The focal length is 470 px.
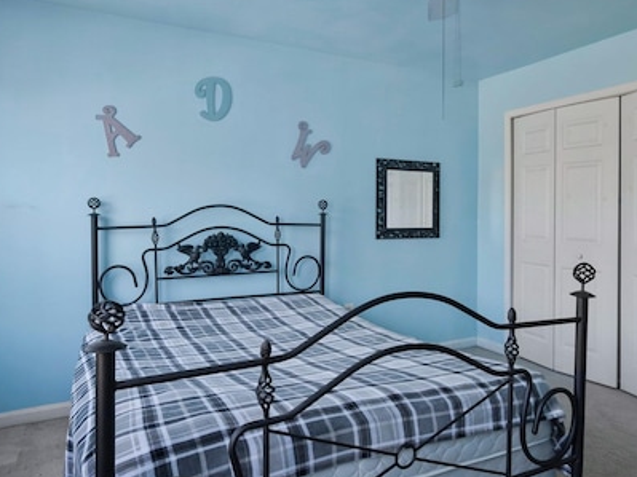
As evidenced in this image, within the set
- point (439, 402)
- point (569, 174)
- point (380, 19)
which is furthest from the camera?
point (569, 174)

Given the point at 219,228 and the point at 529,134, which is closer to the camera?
the point at 219,228

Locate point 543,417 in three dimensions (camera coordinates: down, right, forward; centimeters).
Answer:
(63, 80, 168)

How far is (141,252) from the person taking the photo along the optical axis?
303cm

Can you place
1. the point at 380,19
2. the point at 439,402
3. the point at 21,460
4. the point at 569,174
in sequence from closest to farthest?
the point at 439,402
the point at 21,460
the point at 380,19
the point at 569,174

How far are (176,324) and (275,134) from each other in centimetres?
152

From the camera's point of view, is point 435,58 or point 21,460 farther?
point 435,58

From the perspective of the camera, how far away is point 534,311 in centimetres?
386

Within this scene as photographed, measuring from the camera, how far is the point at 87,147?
2.86m

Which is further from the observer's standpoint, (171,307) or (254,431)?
(171,307)

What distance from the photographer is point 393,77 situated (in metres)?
3.82

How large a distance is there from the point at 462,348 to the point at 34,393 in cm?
323

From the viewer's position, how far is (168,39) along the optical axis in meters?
3.03

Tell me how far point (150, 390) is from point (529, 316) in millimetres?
3258

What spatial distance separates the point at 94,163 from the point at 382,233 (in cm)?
214

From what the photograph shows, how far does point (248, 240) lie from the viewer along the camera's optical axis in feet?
10.9

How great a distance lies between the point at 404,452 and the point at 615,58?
10.2 feet

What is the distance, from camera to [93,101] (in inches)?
112

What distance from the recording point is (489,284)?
421 centimetres

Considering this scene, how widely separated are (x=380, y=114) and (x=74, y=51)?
2201 mm

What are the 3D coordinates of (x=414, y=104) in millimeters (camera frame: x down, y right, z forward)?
(-1148, 821, 3927)

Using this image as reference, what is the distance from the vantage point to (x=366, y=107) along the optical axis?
372 cm

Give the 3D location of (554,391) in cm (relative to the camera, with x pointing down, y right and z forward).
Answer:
(52, 82, 162)
